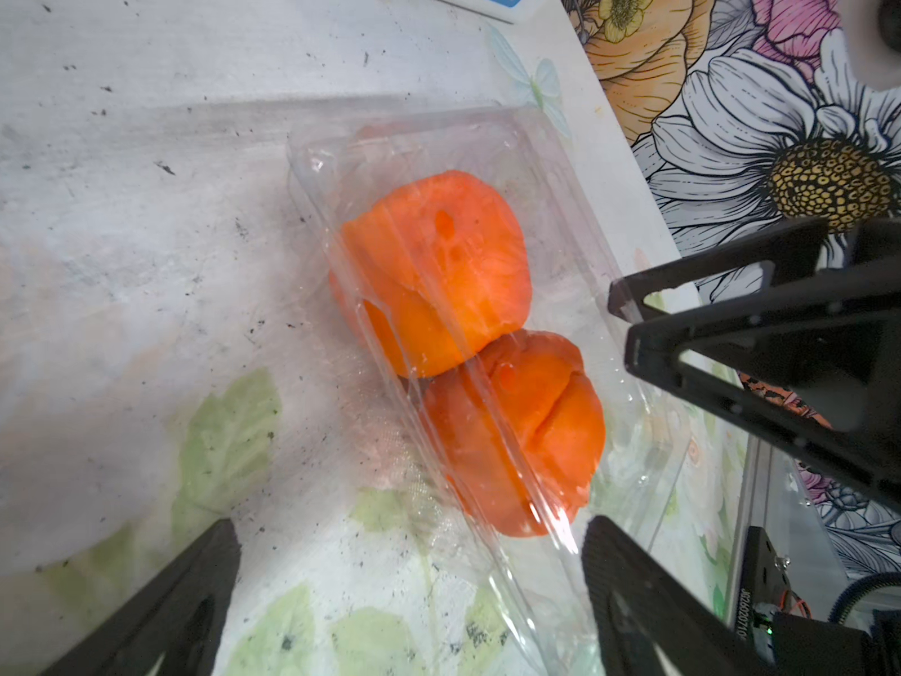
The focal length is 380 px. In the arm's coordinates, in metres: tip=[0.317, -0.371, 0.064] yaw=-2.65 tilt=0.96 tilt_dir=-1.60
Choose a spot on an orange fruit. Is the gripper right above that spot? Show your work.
Orange fruit: at (437, 245)
Going straight down, the gripper lands at: (325, 516)
Gap right in the picture: about 0.016 m
Gap up in the picture: about 0.088 m
Picture right, in the arm's axes = (cos(yaw), sin(yaw)) = (cos(-2.65), sin(-2.65)) = (-0.882, -0.472)
Picture up, in the arm's axes = (-sin(yaw), cos(yaw)) = (0.472, -0.882)
Move = gap right * picture right + gap up * picture up = 0.016 * (-0.882, -0.472) + 0.088 * (0.472, -0.882) = (0.027, -0.085) m
Goal = tip + move = (0.317, -0.371) + (0.027, -0.085) = (0.344, -0.456) m
Length of the move = sqrt(0.027^2 + (-0.085)^2) = 0.089 m
Lined up (within 0.02 m)? 0.089 >= 0.02, so no
